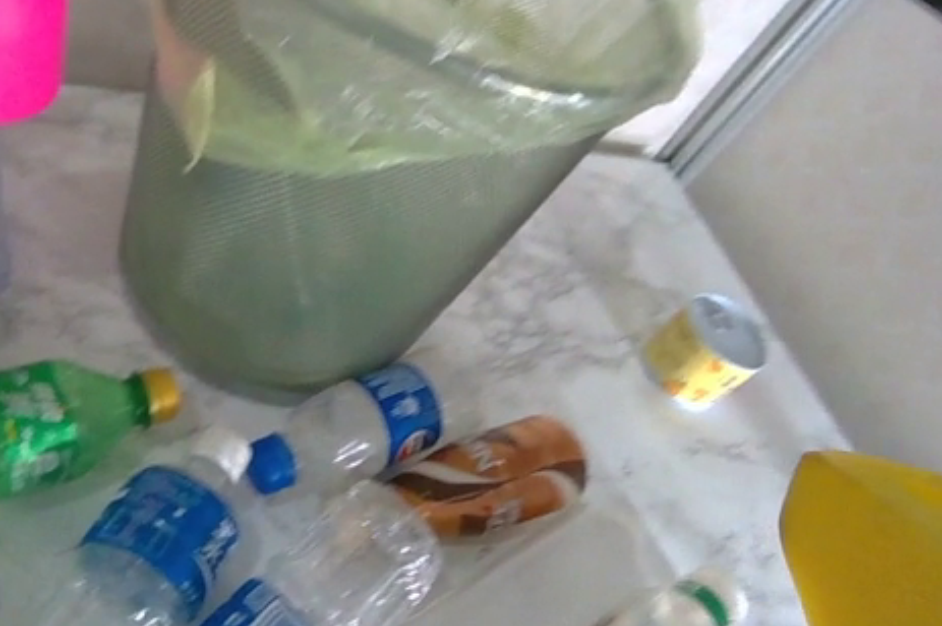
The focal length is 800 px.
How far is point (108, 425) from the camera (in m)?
0.398
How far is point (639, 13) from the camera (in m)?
0.423
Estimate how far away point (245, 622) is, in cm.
34.7
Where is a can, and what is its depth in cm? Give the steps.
Pixel: (704, 350)
Edge pixels: (663, 389), (746, 316)
Size in the image = √((746 − 663)² + (389 − 316)²) = 111 px
Actual size ≈ 9.3 cm
Distance from the camera = focal length × actual size / size in the image = 800 × 9.3 / 111 = 67.0 cm
